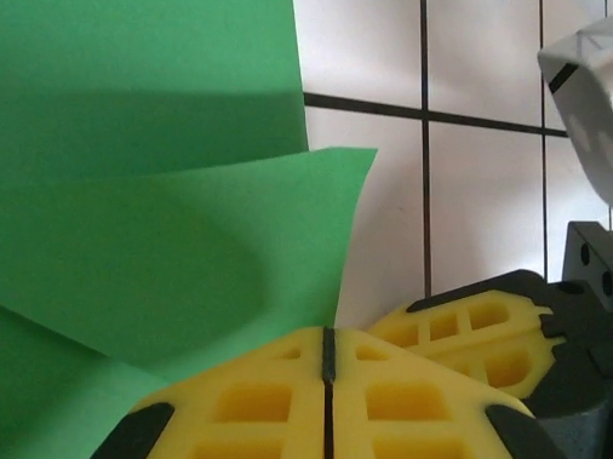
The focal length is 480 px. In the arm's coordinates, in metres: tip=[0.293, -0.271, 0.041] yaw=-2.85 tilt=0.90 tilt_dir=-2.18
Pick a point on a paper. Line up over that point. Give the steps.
Paper: at (119, 126)
Spot straight below the gripper: (238, 322)
Error right in the picture ≈ -0.029 m
Error up in the picture ≈ 0.045 m
Picture right, in the arm's axes = (cos(yaw), sin(yaw)) = (cos(-2.85), sin(-2.85)) = (-0.958, -0.287)
Picture up, in the arm's axes = (-sin(yaw), cos(yaw)) = (0.287, -0.958)
Move = error right · picture right + error up · picture up = -0.029 · (-0.958, -0.287) + 0.045 · (0.287, -0.958) = (0.041, -0.035) m
Target = tip + move = (0.293, -0.271) + (0.041, -0.035) = (0.334, -0.306) m
Length of the move = √(0.041² + (-0.035)²) = 0.054 m
Already lined up (within 0.02 m)? 0.054 ≥ 0.02, so no
